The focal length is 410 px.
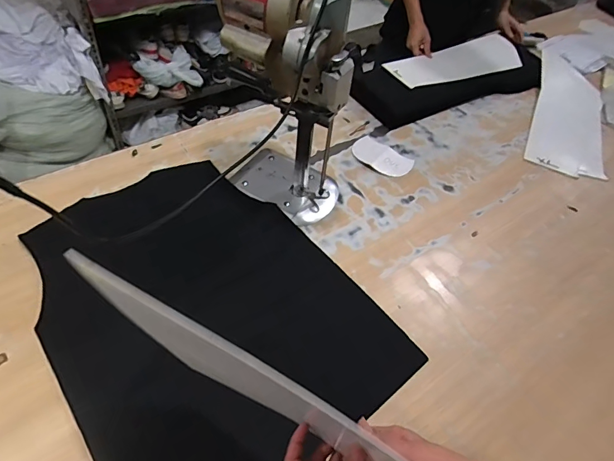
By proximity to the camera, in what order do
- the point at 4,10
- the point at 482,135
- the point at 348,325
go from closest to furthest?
the point at 348,325, the point at 482,135, the point at 4,10

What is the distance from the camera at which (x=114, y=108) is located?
185.6 cm

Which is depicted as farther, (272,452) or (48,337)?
(48,337)

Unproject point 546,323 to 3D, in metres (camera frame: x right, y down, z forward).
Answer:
(0.497, 0.192, 0.830)

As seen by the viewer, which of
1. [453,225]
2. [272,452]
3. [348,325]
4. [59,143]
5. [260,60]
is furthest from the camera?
[59,143]

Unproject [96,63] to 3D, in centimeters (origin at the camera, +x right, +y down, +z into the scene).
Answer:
(-85.8, -68.2, 167.9)

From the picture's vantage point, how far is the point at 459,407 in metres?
0.687

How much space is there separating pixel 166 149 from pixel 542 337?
3.146 feet

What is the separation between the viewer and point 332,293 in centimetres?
85.0

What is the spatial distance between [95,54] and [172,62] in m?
0.333

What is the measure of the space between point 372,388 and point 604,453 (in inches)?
15.65

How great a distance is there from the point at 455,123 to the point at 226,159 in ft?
2.153

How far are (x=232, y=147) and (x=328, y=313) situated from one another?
50.1 centimetres

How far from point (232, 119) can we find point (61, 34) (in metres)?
1.084

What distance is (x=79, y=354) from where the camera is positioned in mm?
695

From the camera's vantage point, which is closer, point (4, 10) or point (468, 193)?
point (468, 193)

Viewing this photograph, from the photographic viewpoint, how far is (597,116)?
127.1 cm

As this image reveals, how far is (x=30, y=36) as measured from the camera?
5.262ft

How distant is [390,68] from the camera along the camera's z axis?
4.056ft

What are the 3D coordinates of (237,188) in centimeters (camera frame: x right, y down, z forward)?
(-16.3, -10.0, 96.4)

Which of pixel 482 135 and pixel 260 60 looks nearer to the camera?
pixel 260 60

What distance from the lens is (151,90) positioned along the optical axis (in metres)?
1.946

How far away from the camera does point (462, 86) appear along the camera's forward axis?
4.195 ft
